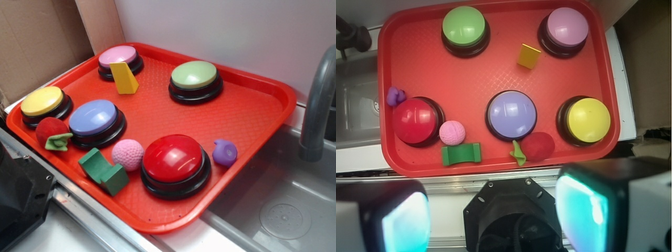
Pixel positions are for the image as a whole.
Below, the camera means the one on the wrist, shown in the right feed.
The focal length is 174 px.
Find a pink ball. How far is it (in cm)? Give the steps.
Location: (452, 132)
Opposite edges: (439, 133), (465, 133)
Size in pixels = 465 - 439 = 26 px
Physical size ≈ 4.0 cm
Distance from the camera = focal length · physical size / size in pixels = 174 · 4.0 / 26 = 26.8 cm
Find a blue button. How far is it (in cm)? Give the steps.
Location: (511, 114)
Opposite edges: (487, 119), (536, 111)
Size in pixels = √((536 - 487)² + (119 - 111)²) = 50 px
Physical size ≈ 7.7 cm
Distance from the camera = focal length · physical size / size in pixels = 174 · 7.7 / 50 = 26.8 cm
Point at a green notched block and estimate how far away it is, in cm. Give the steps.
Location: (461, 154)
Opposite edges: (442, 156), (480, 152)
Size in pixels = √((480 - 442)² + (156 - 152)²) = 38 px
Physical size ≈ 5.8 cm
Distance from the camera = focal length · physical size / size in pixels = 174 · 5.8 / 38 = 26.6 cm
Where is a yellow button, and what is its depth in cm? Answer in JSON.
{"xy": [588, 119], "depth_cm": 25.9}
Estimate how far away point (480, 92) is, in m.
0.299
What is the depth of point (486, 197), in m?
0.253
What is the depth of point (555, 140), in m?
0.293
